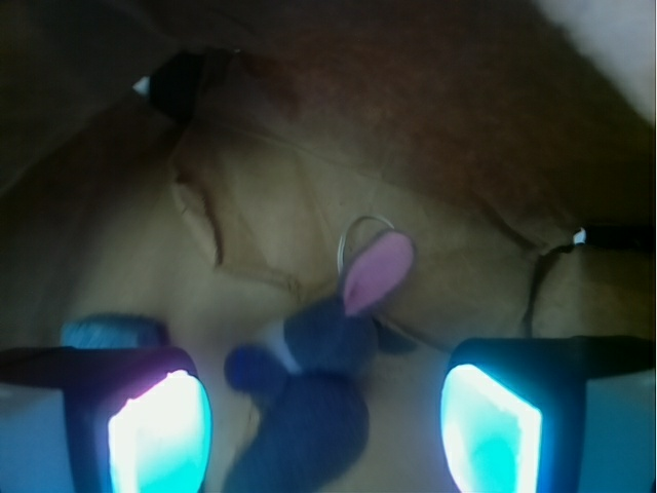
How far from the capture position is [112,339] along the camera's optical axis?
0.103m

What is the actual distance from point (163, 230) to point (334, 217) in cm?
6.2

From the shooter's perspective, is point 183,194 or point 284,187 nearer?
point 183,194

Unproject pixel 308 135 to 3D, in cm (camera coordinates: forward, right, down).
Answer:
(12.4, -0.1, -4.3)

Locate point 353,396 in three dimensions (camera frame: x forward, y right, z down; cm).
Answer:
(9.0, 1.1, 3.9)

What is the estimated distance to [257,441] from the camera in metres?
0.078

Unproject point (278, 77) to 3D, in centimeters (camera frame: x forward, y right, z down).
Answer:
(11.0, -1.1, -5.7)

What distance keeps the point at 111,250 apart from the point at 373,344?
94mm

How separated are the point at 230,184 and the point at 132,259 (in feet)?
0.142

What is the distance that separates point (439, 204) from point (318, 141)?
5.3cm

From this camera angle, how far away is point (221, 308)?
119 mm

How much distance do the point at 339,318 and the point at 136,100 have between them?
0.333 feet

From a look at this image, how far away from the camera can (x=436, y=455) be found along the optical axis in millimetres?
119

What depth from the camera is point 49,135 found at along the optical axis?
64mm

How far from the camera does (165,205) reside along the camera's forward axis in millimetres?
120

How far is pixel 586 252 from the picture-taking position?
0.114 meters

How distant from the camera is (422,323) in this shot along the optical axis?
12.2 cm

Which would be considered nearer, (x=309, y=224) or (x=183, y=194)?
(x=183, y=194)

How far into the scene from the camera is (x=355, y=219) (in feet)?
0.419

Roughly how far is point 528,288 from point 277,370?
0.331 feet
